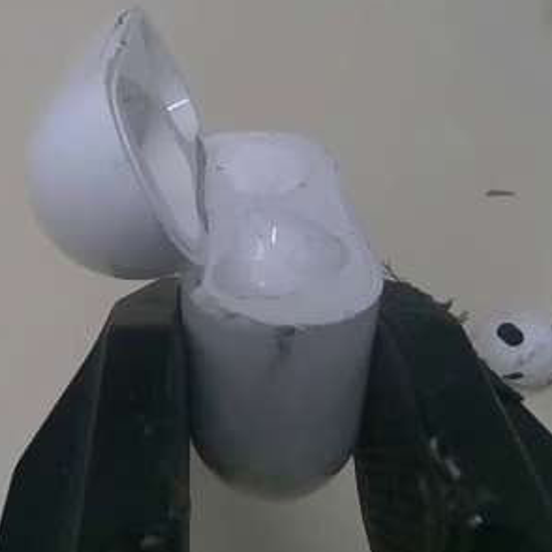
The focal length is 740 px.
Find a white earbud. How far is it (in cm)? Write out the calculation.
Pixel: (528, 352)
Edges: (532, 312), (549, 383)
Size in the image = sqrt((549 - 532)^2 + (383 - 312)^2) = 73 px
Real size: about 1.8 cm
Depth = focal length * real size / size in the image = 740 * 1.8 / 73 = 18.2 cm
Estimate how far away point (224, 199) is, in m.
0.09
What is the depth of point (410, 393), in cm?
6.6
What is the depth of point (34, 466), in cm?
6.5
